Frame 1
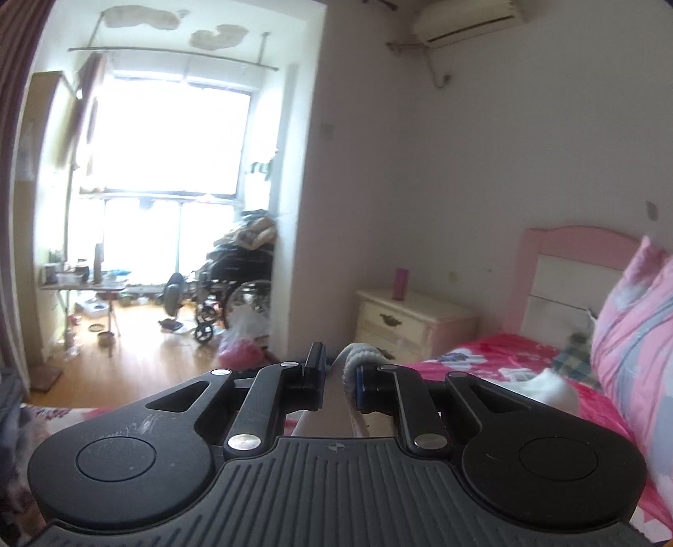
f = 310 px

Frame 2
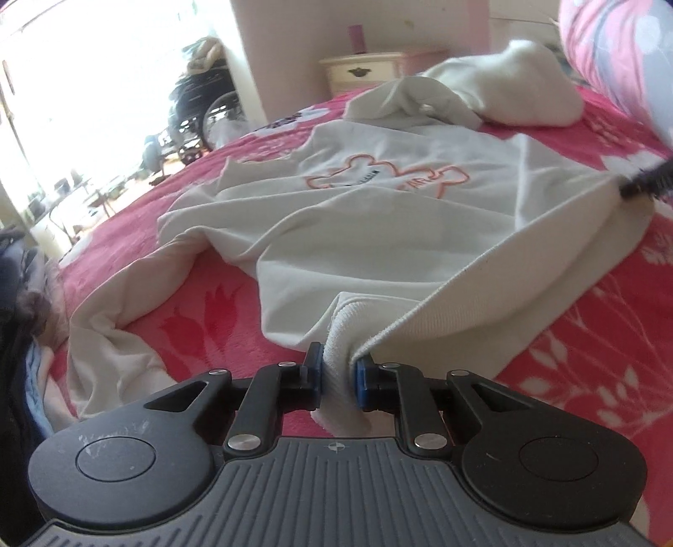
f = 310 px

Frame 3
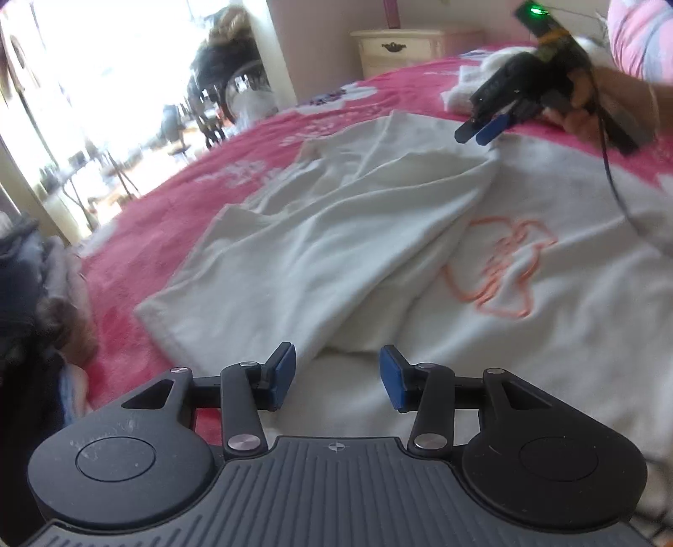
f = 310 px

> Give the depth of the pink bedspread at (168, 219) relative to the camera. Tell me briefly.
That's 43 centimeters.
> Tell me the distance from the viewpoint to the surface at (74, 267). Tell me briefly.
Depth: 37 centimeters.
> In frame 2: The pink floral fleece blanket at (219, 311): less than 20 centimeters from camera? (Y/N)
N
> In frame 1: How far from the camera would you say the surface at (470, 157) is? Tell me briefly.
161 centimeters, roughly.
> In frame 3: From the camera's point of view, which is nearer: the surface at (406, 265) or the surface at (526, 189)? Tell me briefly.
the surface at (406, 265)
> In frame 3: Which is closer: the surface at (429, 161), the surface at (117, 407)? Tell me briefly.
The nearer one is the surface at (117, 407).
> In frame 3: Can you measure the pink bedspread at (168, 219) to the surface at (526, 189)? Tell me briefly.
Close to 49 centimeters.
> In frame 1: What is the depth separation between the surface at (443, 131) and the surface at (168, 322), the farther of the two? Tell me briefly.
Roughly 34 centimeters farther from the camera.
